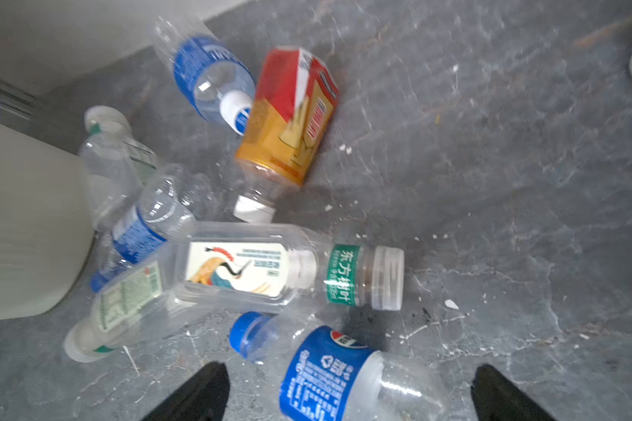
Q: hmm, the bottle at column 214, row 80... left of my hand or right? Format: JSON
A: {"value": "left"}
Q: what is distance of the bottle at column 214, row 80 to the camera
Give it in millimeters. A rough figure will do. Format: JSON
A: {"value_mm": 231}
